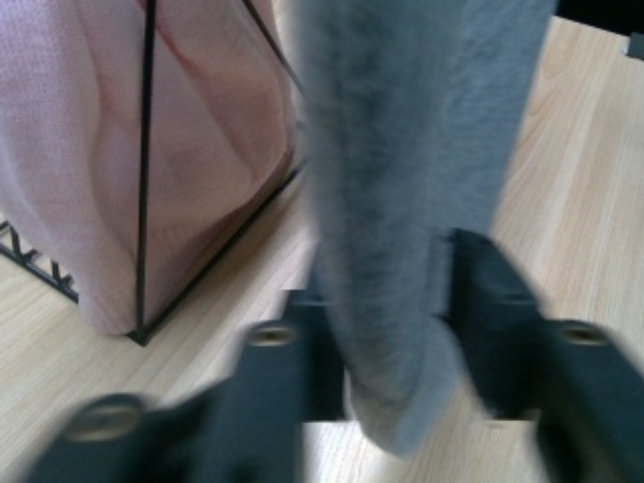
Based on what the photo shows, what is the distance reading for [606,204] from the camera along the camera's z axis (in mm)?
300

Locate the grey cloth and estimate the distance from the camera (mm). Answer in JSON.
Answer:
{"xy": [403, 202], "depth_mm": 68}

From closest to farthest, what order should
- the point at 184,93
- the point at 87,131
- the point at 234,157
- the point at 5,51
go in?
the point at 5,51, the point at 87,131, the point at 184,93, the point at 234,157

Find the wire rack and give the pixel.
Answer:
(145, 151)

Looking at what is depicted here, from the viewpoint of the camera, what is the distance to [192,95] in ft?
0.65

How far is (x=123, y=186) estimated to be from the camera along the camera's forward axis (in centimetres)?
18.7

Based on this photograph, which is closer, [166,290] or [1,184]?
[1,184]

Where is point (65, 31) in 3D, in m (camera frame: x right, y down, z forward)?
(-0.075, -0.062, 0.134)

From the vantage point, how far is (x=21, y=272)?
0.27 meters

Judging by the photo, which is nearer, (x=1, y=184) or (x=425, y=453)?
(x=1, y=184)

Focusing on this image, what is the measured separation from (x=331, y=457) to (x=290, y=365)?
0.544 feet

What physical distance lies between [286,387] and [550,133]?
0.36 metres

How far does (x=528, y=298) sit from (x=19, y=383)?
0.831 feet

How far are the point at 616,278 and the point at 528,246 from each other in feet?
0.19

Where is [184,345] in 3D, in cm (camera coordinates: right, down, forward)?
(-7.4, 5.6, 24.3)

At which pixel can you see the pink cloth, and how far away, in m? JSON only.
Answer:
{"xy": [51, 151], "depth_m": 0.146}

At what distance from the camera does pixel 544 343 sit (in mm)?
70

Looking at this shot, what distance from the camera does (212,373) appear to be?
0.765 ft

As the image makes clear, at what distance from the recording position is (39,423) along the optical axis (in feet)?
0.73

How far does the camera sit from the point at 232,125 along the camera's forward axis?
0.753ft
